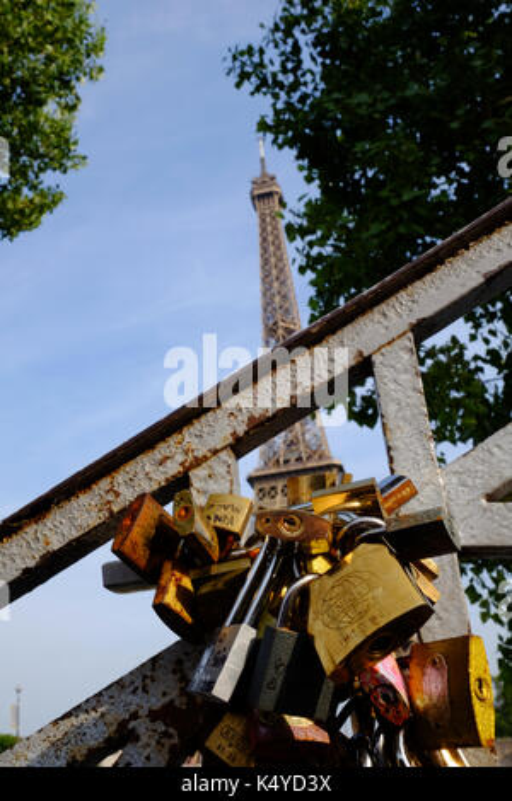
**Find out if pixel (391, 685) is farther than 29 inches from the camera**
No

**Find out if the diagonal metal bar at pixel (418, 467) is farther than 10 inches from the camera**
Yes

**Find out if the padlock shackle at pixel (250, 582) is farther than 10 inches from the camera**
Yes

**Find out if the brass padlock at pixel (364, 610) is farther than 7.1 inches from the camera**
Yes

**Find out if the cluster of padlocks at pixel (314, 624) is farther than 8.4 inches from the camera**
Yes

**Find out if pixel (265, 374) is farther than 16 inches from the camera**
Yes

